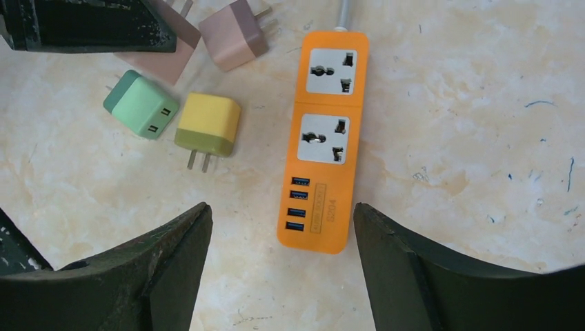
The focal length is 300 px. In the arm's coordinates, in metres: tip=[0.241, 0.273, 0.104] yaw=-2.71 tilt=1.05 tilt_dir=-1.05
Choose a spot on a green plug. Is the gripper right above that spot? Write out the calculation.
Green plug: pixel (139, 103)
Going straight down, the gripper lands at: (299, 212)
Gap right in the picture ≈ -0.131 m
Gap up in the picture ≈ 0.088 m
Picture right, in the arm's axes = (cos(yaw), sin(yaw)) = (cos(-2.71), sin(-2.71)) = (-0.908, -0.418)
Picture up, in the arm's axes = (-sin(yaw), cos(yaw)) = (0.418, -0.908)
Move = gap right × picture right + gap up × picture up = -0.131 × (-0.908, -0.418) + 0.088 × (0.418, -0.908) = (0.156, -0.025) m
Goal = tip + move = (0.241, 0.273) + (0.156, -0.025) = (0.397, 0.248) m
Distance to move = √(0.156² + (-0.025)²) = 0.158 m
Lined up (within 0.02 m)? 0.158 ≥ 0.02, so no
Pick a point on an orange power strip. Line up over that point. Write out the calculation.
Orange power strip: pixel (323, 141)
Going straight down, the gripper lands at: (299, 212)
Gap right in the picture ≈ 0.018 m
Gap up in the picture ≈ 0.049 m
Picture right, in the arm's axes = (cos(yaw), sin(yaw)) = (cos(-2.71), sin(-2.71)) = (-0.908, -0.418)
Picture up, in the arm's axes = (-sin(yaw), cos(yaw)) = (0.418, -0.908)
Move = gap right × picture right + gap up × picture up = 0.018 × (-0.908, -0.418) + 0.049 × (0.418, -0.908) = (0.004, -0.052) m
Goal = tip + move = (0.241, 0.273) + (0.004, -0.052) = (0.245, 0.221) m
Distance to move = √(0.004² + (-0.052)²) = 0.052 m
Lined up to begin with (within 0.02 m)? 0.052 ≥ 0.02, so no
